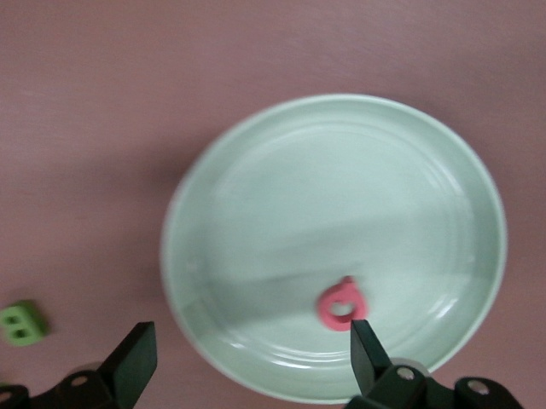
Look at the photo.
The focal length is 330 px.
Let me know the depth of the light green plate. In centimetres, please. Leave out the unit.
20.3
